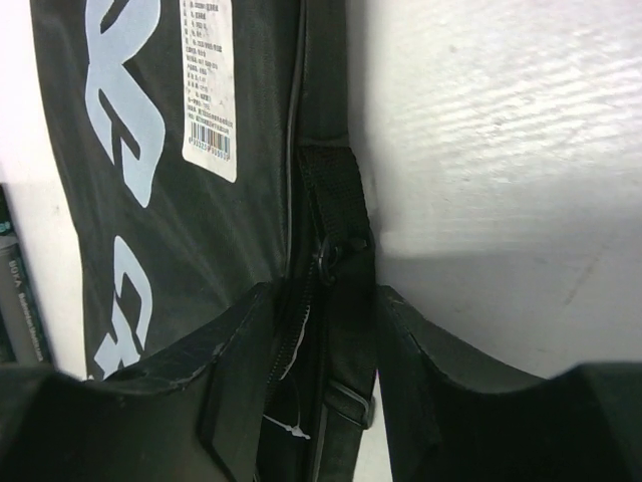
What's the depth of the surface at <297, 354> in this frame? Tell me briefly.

From the lens, the surface at <297, 354> is about 154 mm away.

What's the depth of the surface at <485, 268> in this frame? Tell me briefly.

From the lens, the surface at <485, 268> is about 120 mm away.

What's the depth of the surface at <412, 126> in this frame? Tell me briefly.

From the lens, the surface at <412, 126> is about 123 mm away.

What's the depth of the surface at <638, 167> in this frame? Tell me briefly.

From the lens, the surface at <638, 167> is about 90 mm away.

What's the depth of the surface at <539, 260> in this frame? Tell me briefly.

From the lens, the surface at <539, 260> is about 109 mm away.

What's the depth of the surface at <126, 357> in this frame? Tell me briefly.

From the lens, the surface at <126, 357> is about 311 mm away.

